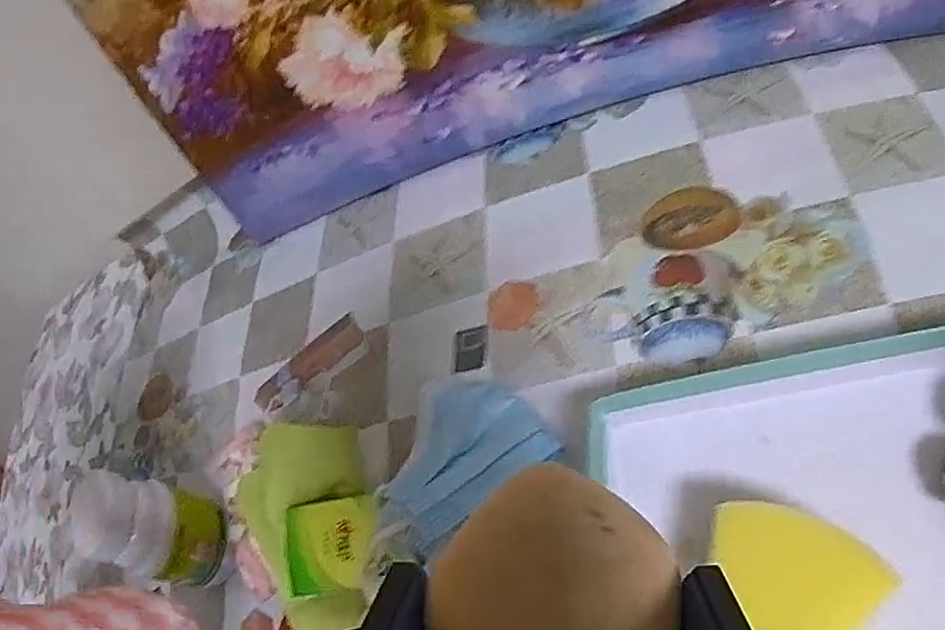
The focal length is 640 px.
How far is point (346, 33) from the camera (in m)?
0.32
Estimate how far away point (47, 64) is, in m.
0.36
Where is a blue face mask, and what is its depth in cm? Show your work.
Pixel: (481, 434)
Endpoints: (380, 511), (520, 398)
Span in pixels = sqrt((520 - 380)^2 + (511 - 398)^2) = 180 px
Real span: about 8.4 cm
Depth = focal length * real span / span in pixels = 640 * 8.4 / 180 = 29.9 cm
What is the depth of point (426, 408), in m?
0.31
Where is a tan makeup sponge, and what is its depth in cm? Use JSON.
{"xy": [556, 589], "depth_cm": 10.4}
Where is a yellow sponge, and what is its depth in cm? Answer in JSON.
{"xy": [805, 585], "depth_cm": 20.5}
